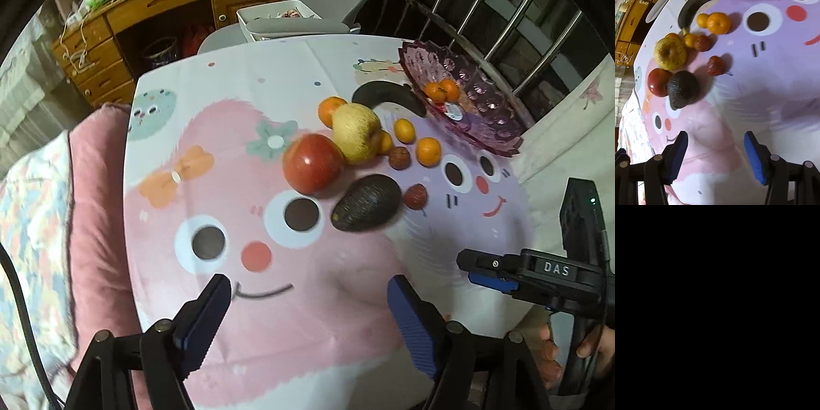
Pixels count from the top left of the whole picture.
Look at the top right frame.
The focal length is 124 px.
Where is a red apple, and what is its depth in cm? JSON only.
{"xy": [658, 82], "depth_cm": 23.2}
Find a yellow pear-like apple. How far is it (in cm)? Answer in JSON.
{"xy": [670, 54], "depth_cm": 21.0}
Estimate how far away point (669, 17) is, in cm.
31.0
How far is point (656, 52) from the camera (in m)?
0.20
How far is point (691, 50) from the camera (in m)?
0.25
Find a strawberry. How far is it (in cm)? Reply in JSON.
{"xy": [716, 65], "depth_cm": 18.1}
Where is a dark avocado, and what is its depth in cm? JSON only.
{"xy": [683, 89], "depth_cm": 19.9}
